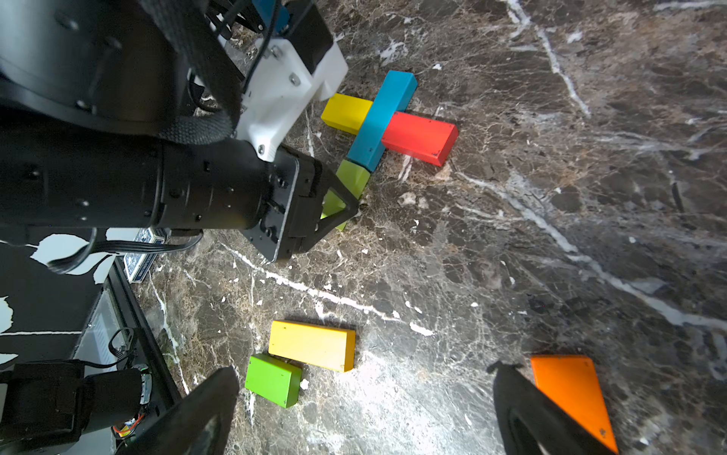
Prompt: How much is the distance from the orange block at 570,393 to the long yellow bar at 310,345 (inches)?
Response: ~7.2 inches

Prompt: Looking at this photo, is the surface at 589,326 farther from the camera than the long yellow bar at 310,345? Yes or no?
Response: no

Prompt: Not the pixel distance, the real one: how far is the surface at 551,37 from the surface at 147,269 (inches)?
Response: ~24.1 inches

